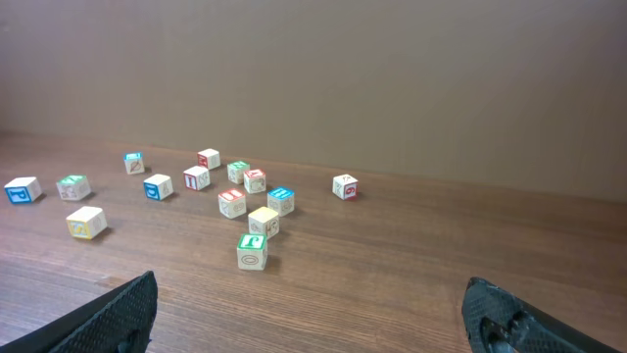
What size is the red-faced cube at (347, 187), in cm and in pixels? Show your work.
Real span ≈ 4.0 cm
Edges: (332, 187), (357, 187)
Span in pixels = 357 - 332 = 25 px
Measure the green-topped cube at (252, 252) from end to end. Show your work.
Real span ≈ 3.9 cm
Edges: (252, 234), (252, 269)
Span in pixels = 269 - 234 = 35 px
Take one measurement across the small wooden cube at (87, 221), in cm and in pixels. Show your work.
Real span ≈ 4.0 cm
Edges: (79, 210), (96, 235)
Span in pixels = √((96 - 79)² + (235 - 210)²) = 30 px
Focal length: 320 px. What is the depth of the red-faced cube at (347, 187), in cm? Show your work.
Depth = focal length · real span / span in pixels = 320 · 4.0 / 25 = 51.2 cm
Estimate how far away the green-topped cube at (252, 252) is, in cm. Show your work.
Depth = focal length · real span / span in pixels = 320 · 3.9 / 35 = 35.7 cm
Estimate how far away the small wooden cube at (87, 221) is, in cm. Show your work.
Depth = focal length · real span / span in pixels = 320 · 4.0 / 30 = 42.7 cm
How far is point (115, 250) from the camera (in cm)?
39.0
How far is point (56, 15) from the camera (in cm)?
64.8
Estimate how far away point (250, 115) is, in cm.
64.1
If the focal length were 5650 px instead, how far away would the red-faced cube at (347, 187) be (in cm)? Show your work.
Depth = focal length · real span / span in pixels = 5650 · 4.0 / 25 = 904.0 cm
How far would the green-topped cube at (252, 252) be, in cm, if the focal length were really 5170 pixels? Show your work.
Depth = focal length · real span / span in pixels = 5170 · 3.9 / 35 = 576.1 cm
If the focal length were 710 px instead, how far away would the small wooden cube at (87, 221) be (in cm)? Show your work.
Depth = focal length · real span / span in pixels = 710 · 4.0 / 30 = 94.7 cm
